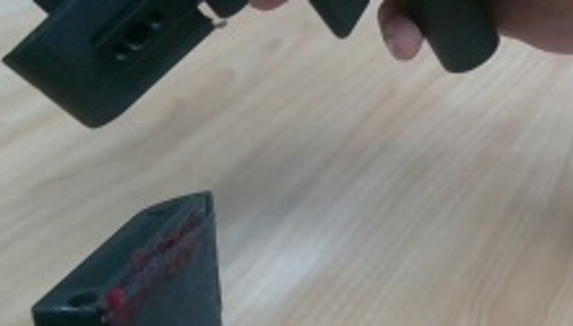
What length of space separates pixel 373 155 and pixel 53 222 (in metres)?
0.161

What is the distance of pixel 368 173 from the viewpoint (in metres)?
0.299

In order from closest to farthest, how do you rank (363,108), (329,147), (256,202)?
1. (256,202)
2. (329,147)
3. (363,108)

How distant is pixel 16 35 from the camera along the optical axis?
411mm

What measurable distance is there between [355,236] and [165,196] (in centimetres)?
9.5

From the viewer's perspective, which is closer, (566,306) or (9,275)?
(566,306)

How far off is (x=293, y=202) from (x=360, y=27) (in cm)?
19.0

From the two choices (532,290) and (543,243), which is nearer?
(532,290)

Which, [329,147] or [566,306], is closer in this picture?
[566,306]

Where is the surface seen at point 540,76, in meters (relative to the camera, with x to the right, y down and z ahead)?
(0.174, -0.060, 0.371)

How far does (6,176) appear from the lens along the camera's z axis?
0.304 m

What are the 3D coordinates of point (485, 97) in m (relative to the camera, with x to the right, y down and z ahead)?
(0.128, -0.042, 0.351)

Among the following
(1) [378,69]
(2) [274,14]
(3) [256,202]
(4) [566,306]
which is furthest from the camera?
(2) [274,14]

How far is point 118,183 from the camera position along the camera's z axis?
298mm

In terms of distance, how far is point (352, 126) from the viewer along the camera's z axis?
330mm

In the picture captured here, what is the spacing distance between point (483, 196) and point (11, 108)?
0.871 feet

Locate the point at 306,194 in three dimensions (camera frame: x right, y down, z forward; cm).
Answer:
(1.1, 1.6, 28.7)

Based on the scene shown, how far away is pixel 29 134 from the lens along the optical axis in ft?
1.081

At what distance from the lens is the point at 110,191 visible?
293mm

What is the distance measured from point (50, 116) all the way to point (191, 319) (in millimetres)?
282

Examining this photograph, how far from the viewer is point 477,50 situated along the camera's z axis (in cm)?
20.5

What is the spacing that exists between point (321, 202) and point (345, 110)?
0.080 metres

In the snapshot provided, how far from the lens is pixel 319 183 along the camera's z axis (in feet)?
0.965
